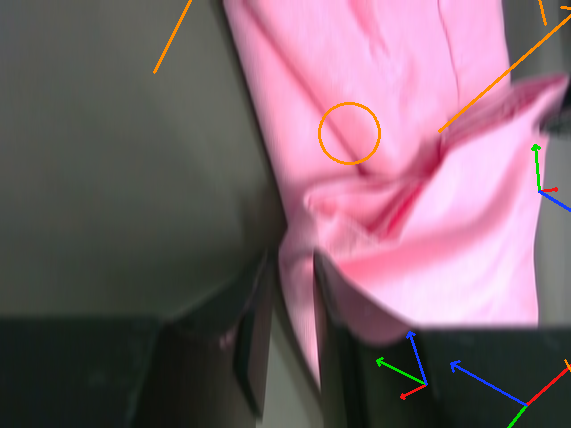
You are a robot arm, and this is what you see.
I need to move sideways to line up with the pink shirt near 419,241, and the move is 6.9 centimetres right.
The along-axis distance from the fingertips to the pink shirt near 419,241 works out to 3.0 centimetres.
